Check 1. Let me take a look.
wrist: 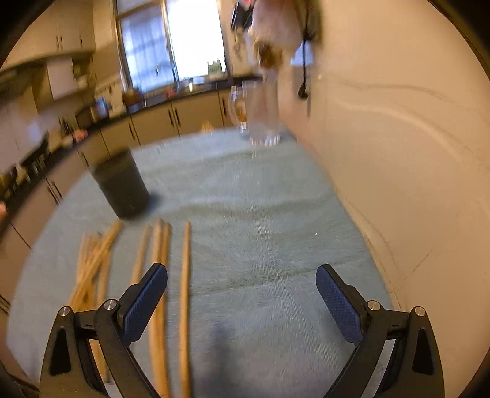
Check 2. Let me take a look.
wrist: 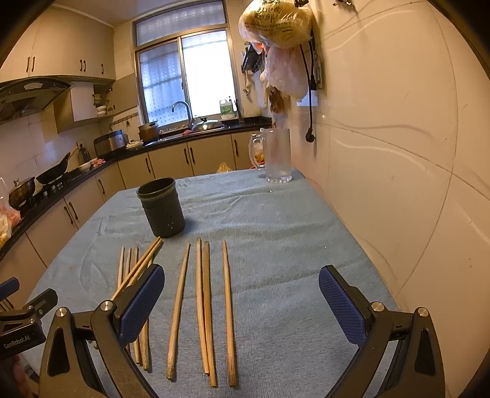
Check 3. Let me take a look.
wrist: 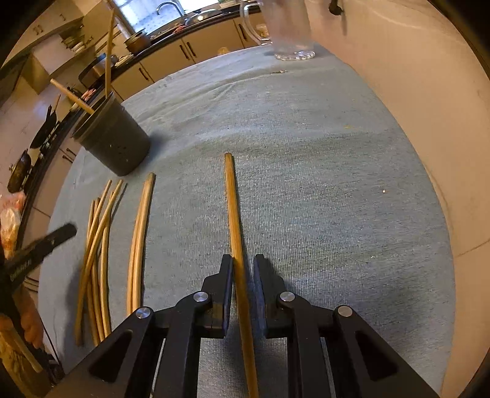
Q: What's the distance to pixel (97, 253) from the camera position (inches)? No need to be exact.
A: about 7 inches
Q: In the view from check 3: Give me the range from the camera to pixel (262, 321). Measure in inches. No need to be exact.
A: about 3 inches
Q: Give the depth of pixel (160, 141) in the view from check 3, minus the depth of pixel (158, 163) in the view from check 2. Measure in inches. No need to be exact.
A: -50 inches
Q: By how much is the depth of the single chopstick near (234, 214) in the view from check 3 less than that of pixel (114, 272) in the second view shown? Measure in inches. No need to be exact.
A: 5 inches
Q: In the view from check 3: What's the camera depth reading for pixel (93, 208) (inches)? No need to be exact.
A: about 9 inches
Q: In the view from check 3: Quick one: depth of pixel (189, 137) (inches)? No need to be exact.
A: about 8 inches
